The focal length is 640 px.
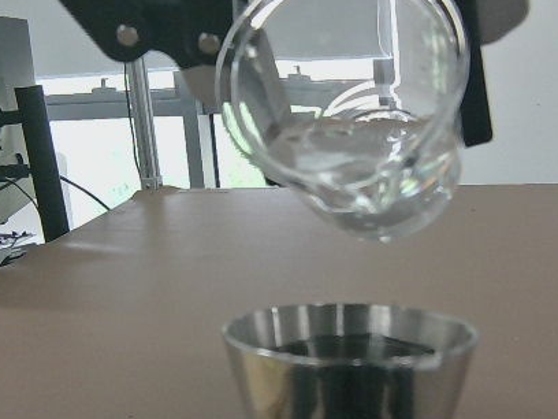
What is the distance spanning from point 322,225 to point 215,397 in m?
0.487

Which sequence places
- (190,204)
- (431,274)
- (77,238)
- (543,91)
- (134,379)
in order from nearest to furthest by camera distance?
(134,379), (431,274), (77,238), (190,204), (543,91)

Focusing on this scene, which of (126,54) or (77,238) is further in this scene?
(77,238)

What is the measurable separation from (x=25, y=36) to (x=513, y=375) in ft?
3.341

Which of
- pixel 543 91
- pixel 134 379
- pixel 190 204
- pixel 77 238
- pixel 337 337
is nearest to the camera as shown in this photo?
pixel 337 337

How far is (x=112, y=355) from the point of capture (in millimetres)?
593

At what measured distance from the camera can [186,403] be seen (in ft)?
1.651

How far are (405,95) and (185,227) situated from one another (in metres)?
0.882

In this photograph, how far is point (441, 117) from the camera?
14.7cm

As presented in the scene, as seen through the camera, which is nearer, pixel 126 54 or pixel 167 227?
pixel 126 54

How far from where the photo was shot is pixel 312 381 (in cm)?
16.6

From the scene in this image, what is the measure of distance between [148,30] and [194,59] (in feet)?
0.040

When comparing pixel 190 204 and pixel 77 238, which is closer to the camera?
pixel 77 238

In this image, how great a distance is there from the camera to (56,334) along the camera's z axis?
65.0 centimetres

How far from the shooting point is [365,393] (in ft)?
0.544

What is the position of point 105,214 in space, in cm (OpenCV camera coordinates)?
(-30.6, 0.9, 113.1)

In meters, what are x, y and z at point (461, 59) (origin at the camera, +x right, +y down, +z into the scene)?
(0.041, -0.034, 0.143)

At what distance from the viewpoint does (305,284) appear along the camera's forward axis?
73.5cm

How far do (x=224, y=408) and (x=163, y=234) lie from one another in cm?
51.7

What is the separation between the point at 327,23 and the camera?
14.1 cm

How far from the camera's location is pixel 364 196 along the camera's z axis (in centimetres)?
15.0

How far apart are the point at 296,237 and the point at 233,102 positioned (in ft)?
2.497

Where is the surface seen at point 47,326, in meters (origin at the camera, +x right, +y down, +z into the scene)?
(-0.243, 0.123, 0.671)
